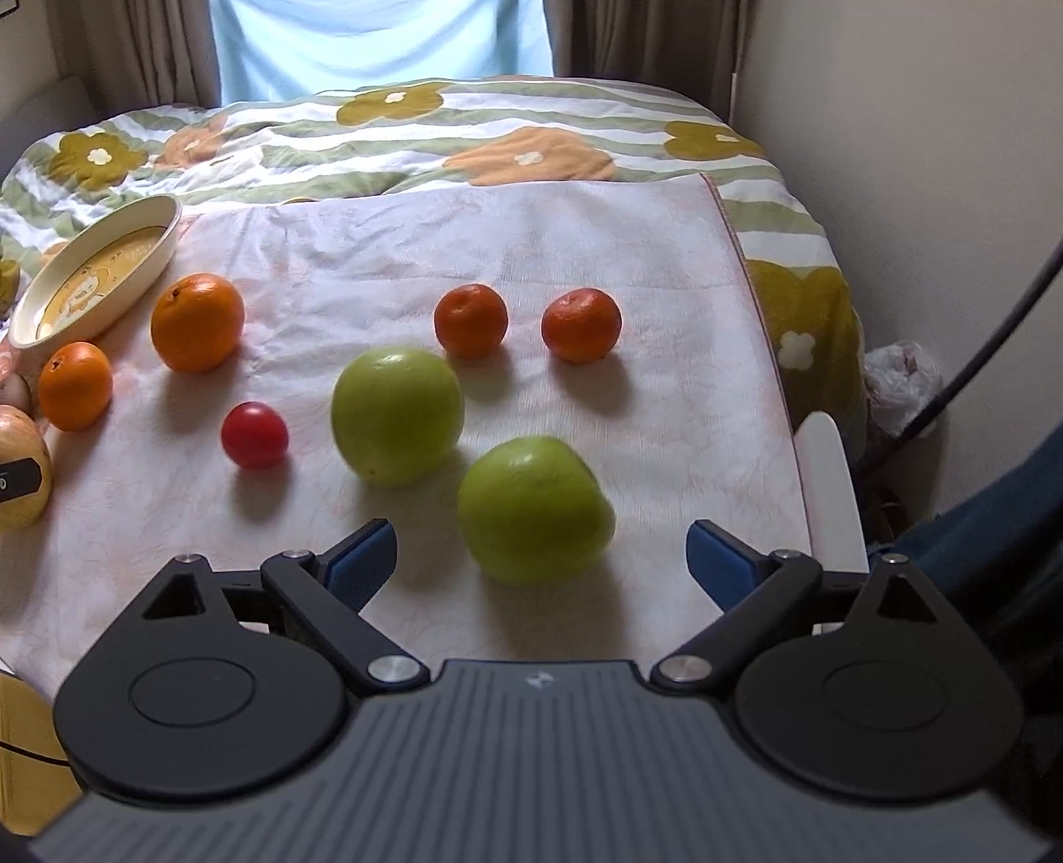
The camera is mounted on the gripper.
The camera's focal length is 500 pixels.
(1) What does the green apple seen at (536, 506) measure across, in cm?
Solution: 5.0 cm
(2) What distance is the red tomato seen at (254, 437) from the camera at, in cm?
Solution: 19.1 cm
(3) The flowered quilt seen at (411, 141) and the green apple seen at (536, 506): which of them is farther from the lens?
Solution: The flowered quilt
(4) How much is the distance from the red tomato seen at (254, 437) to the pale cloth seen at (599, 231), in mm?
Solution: 244 mm
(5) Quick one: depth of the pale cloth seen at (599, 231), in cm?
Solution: 31.5 cm
